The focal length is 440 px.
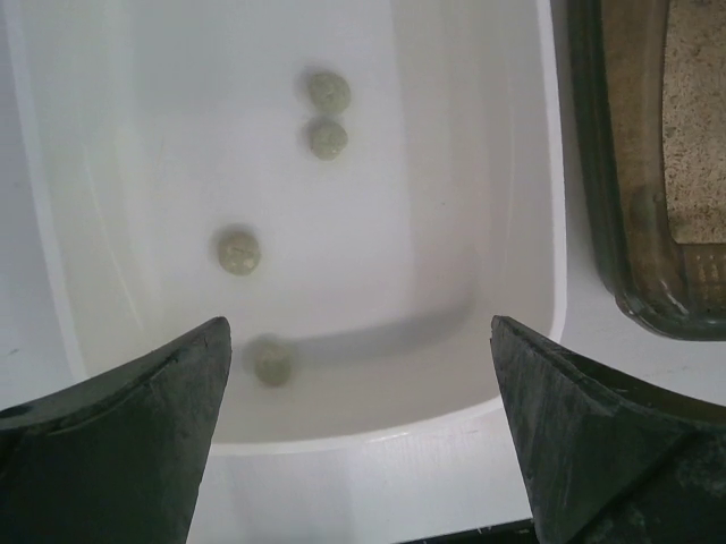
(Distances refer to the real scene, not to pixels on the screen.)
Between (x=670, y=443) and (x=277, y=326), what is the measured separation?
32.8cm

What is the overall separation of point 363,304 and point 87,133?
24.9cm

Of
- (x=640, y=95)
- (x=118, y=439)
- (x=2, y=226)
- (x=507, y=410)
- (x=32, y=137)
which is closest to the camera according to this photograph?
(x=118, y=439)

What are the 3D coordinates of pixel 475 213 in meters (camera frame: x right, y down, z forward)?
(0.093, -0.050, 0.373)

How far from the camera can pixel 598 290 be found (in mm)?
386

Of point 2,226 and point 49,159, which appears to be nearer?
point 49,159

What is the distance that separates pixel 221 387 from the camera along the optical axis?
0.463 feet

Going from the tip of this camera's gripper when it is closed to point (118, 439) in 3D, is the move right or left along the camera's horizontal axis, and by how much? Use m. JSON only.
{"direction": "left", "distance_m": 0.045}

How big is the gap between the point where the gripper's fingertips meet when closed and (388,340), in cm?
22.7

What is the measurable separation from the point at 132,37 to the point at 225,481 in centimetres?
37.2

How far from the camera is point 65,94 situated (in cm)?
30.5

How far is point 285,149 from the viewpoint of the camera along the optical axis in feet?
1.180

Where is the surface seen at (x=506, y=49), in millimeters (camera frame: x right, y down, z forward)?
(103, -165, 322)

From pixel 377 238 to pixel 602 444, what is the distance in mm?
298

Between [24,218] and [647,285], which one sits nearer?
[647,285]

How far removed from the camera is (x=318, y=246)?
0.366m

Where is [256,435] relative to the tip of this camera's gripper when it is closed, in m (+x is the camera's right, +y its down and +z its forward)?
(-0.070, 0.089, 0.140)

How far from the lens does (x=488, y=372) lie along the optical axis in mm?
316

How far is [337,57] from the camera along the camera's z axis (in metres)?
0.359

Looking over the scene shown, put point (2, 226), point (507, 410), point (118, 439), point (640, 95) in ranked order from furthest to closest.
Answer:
point (2, 226) > point (640, 95) > point (507, 410) > point (118, 439)

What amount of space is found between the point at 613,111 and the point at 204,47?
0.315 m

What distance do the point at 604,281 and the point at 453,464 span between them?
7.95 inches

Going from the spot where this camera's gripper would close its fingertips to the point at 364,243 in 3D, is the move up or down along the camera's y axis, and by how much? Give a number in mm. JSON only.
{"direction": "up", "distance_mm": 43}

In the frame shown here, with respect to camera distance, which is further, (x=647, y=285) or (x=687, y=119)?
(x=687, y=119)

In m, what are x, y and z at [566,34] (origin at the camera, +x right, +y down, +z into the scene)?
(0.170, -0.202, 0.370)

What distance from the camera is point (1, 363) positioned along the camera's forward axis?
35.6cm

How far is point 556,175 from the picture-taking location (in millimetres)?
286
